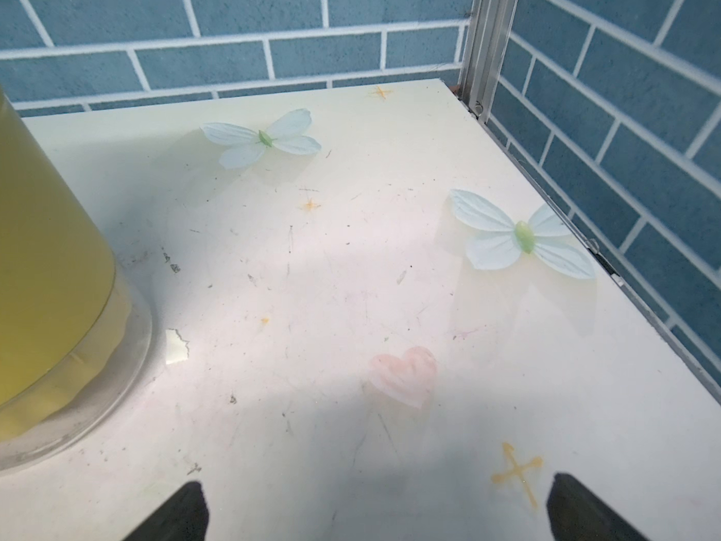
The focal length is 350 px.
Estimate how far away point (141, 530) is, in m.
0.074
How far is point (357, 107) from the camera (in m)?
0.370
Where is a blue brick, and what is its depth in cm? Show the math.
Pixel: (249, 7)
Edge pixels: (195, 12), (320, 5)
Span in pixels = √((320 - 195)² + (12 - 5)²) = 125 px
True span ≈ 11.6 cm
Distance from the camera = focal length × true span / span in pixels = 350 × 11.6 / 125 = 32.5 cm
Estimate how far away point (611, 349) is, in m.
0.203
